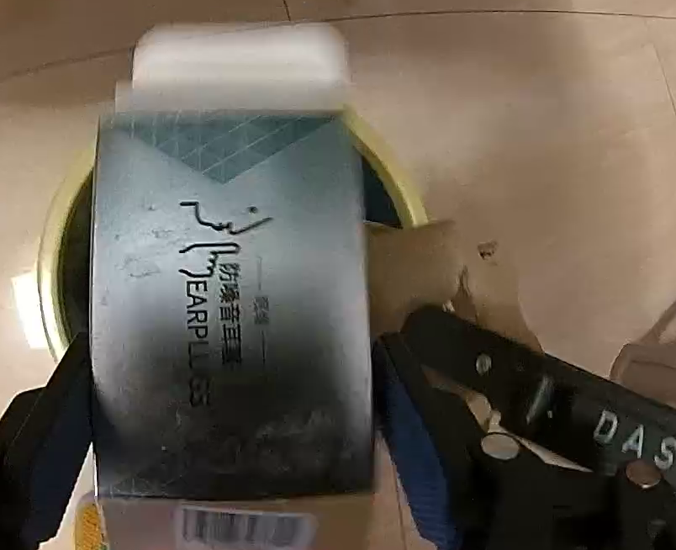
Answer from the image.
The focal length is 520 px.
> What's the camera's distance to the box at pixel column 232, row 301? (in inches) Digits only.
3.8
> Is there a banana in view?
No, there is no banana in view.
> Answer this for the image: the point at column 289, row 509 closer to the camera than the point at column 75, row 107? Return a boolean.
true
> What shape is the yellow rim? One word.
Round
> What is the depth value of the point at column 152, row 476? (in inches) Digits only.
3.6
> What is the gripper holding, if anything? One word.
Box
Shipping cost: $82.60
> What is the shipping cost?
It is $82.60.
